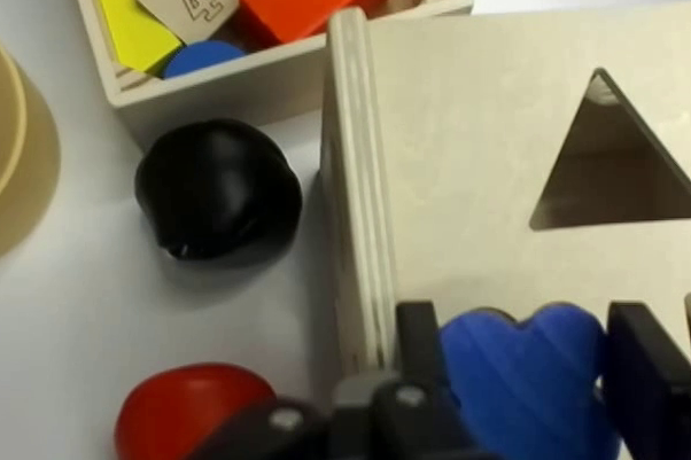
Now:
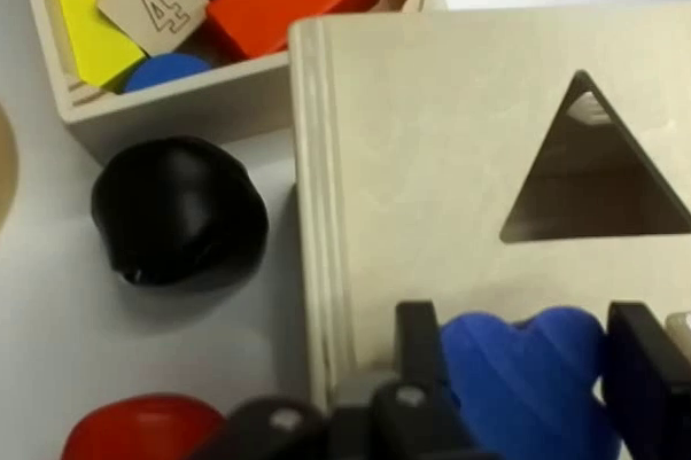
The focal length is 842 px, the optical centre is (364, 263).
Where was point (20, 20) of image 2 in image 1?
[57, 13]
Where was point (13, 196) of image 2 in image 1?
[57, 181]
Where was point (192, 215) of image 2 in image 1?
[233, 193]
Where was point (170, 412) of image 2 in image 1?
[217, 379]
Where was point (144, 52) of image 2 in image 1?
[180, 40]
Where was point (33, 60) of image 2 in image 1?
[71, 51]
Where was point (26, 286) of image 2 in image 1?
[72, 266]
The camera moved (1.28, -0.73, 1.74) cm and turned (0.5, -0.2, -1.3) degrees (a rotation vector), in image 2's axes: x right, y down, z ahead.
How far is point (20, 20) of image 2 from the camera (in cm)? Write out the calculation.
Same point in image 1: (57, 13)
Lens distortion: small
Corrected for the turn = (57, 13) rotated by (-0.5, 0.2, 1.3) degrees = (67, 14)
Shift in x = 67 − 20 = 47 px
Pixels from centre = 67 − 364 = -297 px
Depth = (focal length × move right − pixels from centre × move ahead) / shift = (842 × 1.28 − (-297) × 1.74) / 47 = (1077.76 − (-516.78)) / 47 = 1594.54 / 47 = 33.9 cm
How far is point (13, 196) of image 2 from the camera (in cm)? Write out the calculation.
Same point in image 1: (57, 181)
Lens distortion: small
Corrected for the turn = (57, 181) rotated by (-0.5, 0.2, 1.3) degrees = (62, 182)
Shift in x = 62 − 13 = 49 px
Pixels from centre = 62 − 364 = -302 px
Depth = (focal length × move right − pixels from centre × move ahead) / shift = (842 × 1.28 − (-302) × 1.74) / 49 = (1077.76 − (-525.48)) / 49 = 1603.24 / 49 = 32.7 cm
